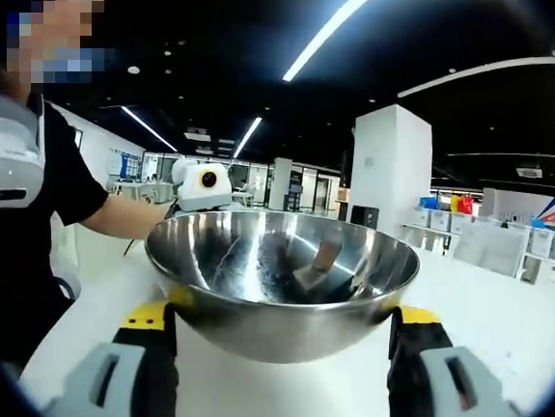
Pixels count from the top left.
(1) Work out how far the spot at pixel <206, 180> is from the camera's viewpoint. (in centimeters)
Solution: I'd say 27.8cm.
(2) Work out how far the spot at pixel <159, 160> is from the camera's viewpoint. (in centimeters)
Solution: I'd say 584.8cm.
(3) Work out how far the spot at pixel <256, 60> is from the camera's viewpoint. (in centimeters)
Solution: I'd say 237.6cm.
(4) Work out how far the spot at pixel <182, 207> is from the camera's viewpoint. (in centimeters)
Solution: I'd say 27.5cm.
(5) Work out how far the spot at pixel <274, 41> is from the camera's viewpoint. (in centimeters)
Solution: I'd say 193.9cm.
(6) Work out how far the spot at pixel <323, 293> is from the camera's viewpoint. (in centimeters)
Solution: I'd say 17.3cm.
